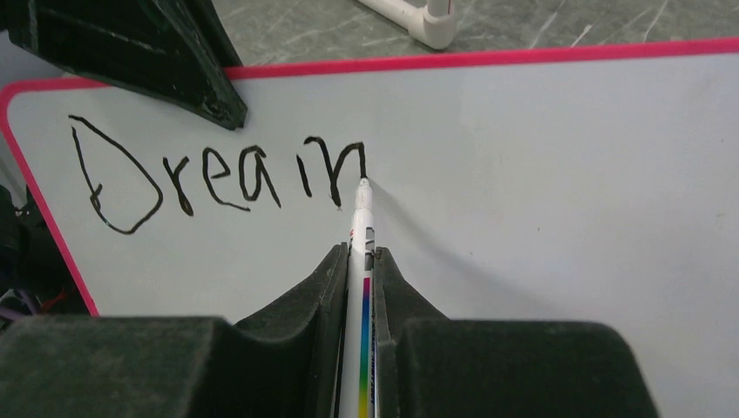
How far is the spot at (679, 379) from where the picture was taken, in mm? approx. 208 millimetres
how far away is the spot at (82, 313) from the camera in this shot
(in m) approx. 0.386 metres
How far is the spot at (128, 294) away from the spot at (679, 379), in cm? approx. 33.2 centimetres
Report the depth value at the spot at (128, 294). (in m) approx. 0.241 metres
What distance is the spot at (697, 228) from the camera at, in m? approx. 0.175 metres
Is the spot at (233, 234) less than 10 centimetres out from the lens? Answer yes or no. no
